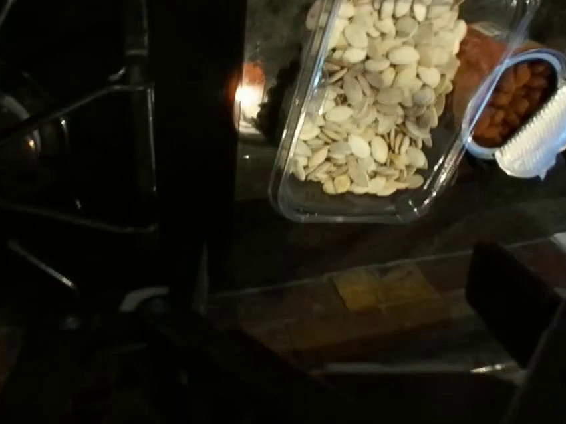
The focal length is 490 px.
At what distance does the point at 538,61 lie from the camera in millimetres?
354

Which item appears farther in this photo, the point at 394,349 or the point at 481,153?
the point at 394,349

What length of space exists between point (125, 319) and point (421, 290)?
451mm

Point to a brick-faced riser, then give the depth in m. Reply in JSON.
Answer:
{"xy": [379, 291], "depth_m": 0.516}

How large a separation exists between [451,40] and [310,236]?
21.9 cm

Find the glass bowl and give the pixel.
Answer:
[376, 95]

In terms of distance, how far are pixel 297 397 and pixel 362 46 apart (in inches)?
11.36

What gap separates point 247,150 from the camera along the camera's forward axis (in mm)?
387

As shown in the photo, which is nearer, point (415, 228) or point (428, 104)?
point (428, 104)

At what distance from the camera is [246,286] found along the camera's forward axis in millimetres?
491

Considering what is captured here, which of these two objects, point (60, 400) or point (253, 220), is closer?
point (60, 400)

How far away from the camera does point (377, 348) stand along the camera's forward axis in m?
0.47

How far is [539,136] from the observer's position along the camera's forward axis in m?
0.38

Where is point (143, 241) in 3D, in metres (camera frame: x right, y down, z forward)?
(-0.113, 0.024, 0.387)

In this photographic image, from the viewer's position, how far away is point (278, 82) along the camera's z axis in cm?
35.7

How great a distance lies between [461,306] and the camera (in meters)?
0.52

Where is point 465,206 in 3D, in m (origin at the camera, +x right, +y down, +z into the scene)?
(0.189, -0.006, 0.527)

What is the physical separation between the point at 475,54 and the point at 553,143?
109 mm

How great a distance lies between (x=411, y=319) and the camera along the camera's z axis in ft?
1.62
